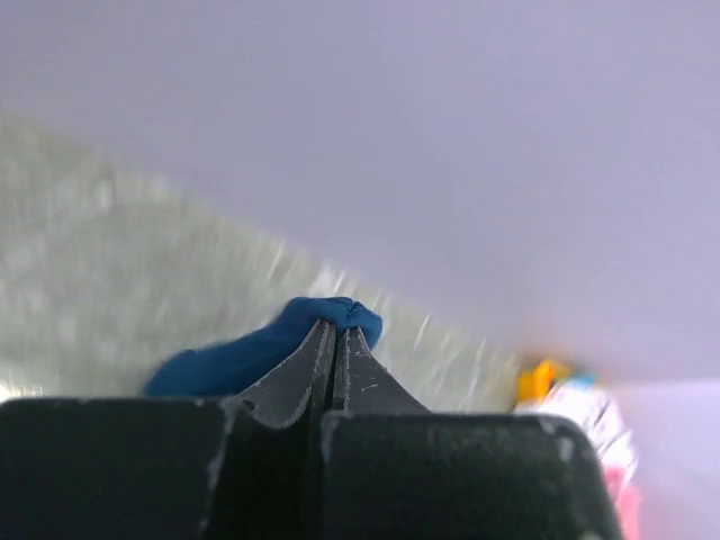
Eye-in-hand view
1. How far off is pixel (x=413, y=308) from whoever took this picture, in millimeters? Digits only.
716
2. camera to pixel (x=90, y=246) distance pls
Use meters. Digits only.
0.434
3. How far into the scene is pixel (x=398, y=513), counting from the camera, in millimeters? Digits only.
29
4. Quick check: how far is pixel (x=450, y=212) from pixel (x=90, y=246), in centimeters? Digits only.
37.1
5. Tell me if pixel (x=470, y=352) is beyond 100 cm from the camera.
no
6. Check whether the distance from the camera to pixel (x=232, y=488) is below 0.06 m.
yes
